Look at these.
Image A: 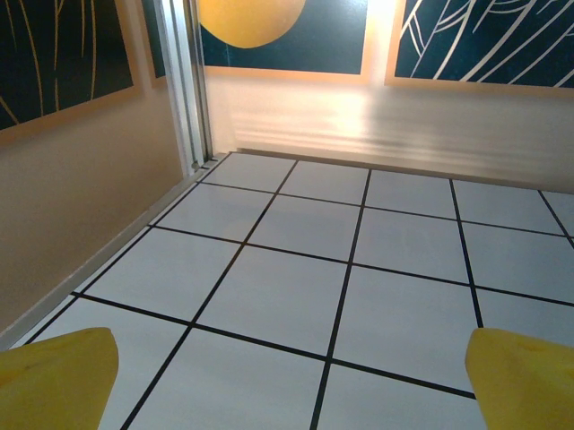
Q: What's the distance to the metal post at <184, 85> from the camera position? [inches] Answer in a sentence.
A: The distance from the camera to the metal post at <184, 85> is 19.0 inches.
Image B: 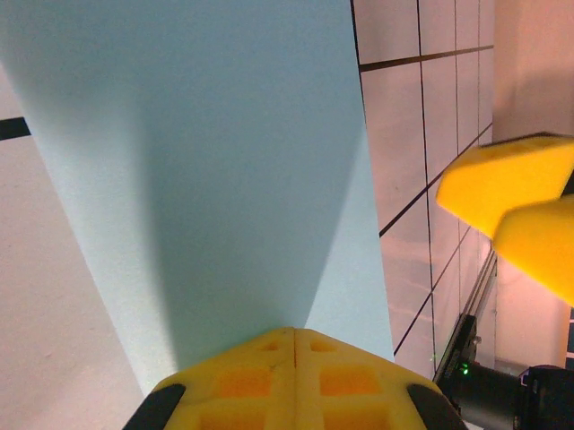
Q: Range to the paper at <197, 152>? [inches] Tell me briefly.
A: The depth at the paper at <197, 152> is 4.4 inches.
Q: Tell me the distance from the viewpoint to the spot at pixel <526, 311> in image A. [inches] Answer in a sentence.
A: The camera sees the spot at pixel <526, 311> in image A at a depth of 10.4 inches.
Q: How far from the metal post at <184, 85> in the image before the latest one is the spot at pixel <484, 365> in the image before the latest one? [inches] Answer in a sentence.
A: Taking depth into account, the spot at pixel <484, 365> in the image before the latest one and the metal post at <184, 85> in the image before the latest one are 19.2 inches apart.
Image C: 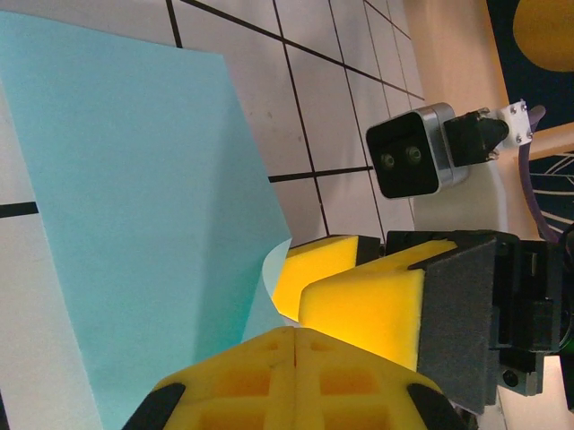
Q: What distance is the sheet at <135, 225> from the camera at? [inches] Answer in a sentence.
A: From where the picture was taken, the sheet at <135, 225> is about 5.6 inches away.
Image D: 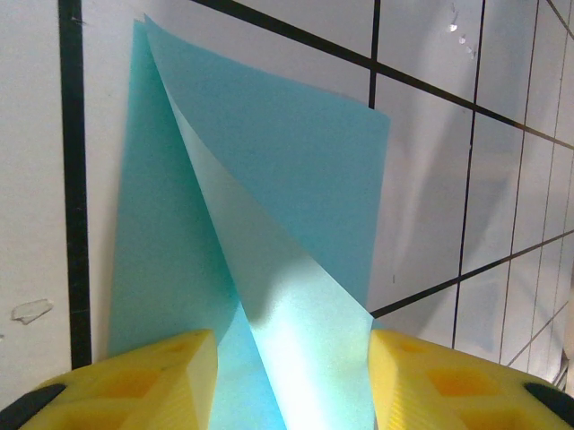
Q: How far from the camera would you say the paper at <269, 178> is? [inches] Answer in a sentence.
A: In camera coordinates, the paper at <269, 178> has a depth of 4.1 inches.
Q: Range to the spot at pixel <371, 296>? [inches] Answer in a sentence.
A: From the look of it, the spot at pixel <371, 296> is 5.9 inches from the camera.
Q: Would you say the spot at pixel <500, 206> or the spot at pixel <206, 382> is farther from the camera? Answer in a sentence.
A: Out of the spot at pixel <500, 206> and the spot at pixel <206, 382>, the one further from the camera is the spot at pixel <500, 206>.
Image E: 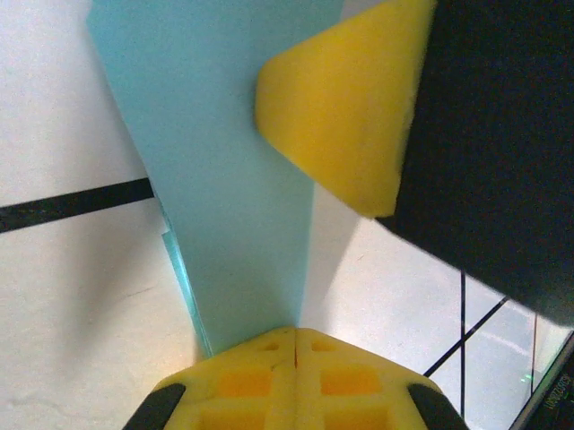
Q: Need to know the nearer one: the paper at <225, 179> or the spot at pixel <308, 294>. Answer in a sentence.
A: Between the spot at pixel <308, 294> and the paper at <225, 179>, the nearer to the camera turns out to be the paper at <225, 179>.
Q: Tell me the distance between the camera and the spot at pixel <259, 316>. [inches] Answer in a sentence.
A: The distance from the camera to the spot at pixel <259, 316> is 3.5 inches.
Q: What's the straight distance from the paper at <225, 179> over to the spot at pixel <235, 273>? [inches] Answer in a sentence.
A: The vector from the paper at <225, 179> to the spot at pixel <235, 273> has a length of 0.9 inches.
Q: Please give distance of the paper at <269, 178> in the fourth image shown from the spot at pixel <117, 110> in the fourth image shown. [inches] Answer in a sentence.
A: The spot at pixel <117, 110> in the fourth image shown lies at a distance from the paper at <269, 178> in the fourth image shown of about 1.8 inches.
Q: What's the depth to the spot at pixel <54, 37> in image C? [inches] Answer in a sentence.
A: From where the picture was taken, the spot at pixel <54, 37> in image C is about 5.1 inches away.
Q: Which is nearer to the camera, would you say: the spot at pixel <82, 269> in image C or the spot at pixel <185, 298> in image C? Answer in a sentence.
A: Of the spot at pixel <82, 269> in image C and the spot at pixel <185, 298> in image C, the lower depth value goes to the spot at pixel <82, 269> in image C.
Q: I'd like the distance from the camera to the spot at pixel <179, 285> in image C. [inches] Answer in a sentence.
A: The spot at pixel <179, 285> in image C sits 6.0 inches from the camera.
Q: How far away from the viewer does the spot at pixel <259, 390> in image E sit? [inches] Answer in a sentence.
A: From where the picture was taken, the spot at pixel <259, 390> in image E is about 2.9 inches away.
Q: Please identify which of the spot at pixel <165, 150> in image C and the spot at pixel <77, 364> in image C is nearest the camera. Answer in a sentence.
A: Of the spot at pixel <165, 150> in image C and the spot at pixel <77, 364> in image C, the shallower in depth is the spot at pixel <77, 364> in image C.
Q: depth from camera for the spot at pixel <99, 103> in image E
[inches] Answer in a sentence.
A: Looking through the camera, the spot at pixel <99, 103> in image E is about 2.4 inches away.
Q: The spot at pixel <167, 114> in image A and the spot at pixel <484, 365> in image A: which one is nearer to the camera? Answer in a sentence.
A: Of the spot at pixel <167, 114> in image A and the spot at pixel <484, 365> in image A, the one in front from the camera's view is the spot at pixel <484, 365> in image A.
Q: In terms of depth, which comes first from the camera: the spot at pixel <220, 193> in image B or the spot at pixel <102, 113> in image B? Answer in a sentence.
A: Looking at the spot at pixel <220, 193> in image B and the spot at pixel <102, 113> in image B, what sits nearer the lens is the spot at pixel <102, 113> in image B.
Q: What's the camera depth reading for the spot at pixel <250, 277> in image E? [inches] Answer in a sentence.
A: The camera's distance to the spot at pixel <250, 277> in image E comes out to 3.4 inches.
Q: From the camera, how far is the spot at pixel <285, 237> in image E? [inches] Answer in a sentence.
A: From the lens, the spot at pixel <285, 237> in image E is about 3.6 inches away.
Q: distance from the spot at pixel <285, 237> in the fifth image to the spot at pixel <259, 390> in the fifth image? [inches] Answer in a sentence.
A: The distance from the spot at pixel <285, 237> in the fifth image to the spot at pixel <259, 390> in the fifth image is 1.4 inches.
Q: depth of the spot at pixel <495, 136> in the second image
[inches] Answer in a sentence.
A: The estimated depth of the spot at pixel <495, 136> in the second image from the camera is 22.3 inches.
